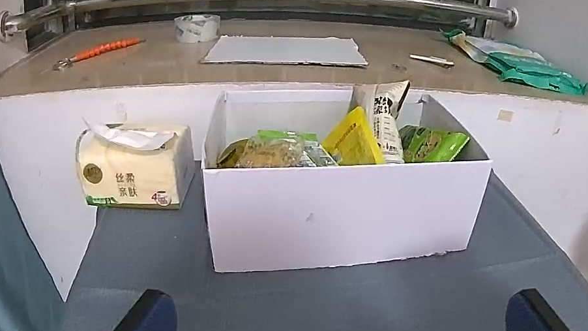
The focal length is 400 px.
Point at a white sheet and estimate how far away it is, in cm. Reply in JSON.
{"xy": [287, 50], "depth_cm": 68.5}
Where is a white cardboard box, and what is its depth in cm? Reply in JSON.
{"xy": [345, 220], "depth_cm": 37.7}
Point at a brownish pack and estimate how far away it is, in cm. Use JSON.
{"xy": [264, 151], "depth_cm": 42.1}
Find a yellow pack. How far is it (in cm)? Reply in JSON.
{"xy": [353, 137], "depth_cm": 44.2}
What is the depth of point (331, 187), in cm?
35.3
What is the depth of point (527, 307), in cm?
9.5
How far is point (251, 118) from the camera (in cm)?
51.2
